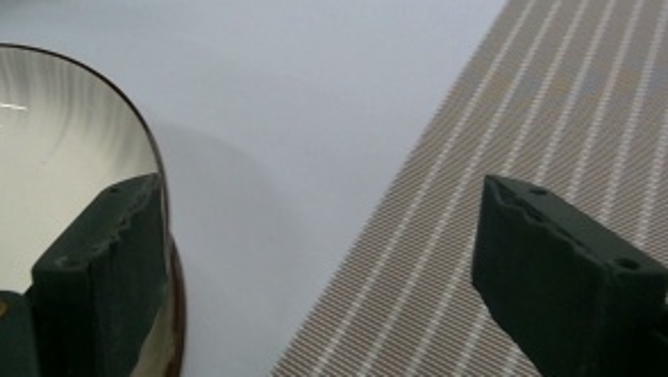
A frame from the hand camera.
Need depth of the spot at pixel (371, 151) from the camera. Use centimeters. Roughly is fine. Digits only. 22
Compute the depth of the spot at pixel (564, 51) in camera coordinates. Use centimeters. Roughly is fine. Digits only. 27
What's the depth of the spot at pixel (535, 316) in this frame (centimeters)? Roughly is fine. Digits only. 9
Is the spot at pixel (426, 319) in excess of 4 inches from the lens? yes
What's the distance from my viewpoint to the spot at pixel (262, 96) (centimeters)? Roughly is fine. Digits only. 25
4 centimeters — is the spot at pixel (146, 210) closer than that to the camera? no
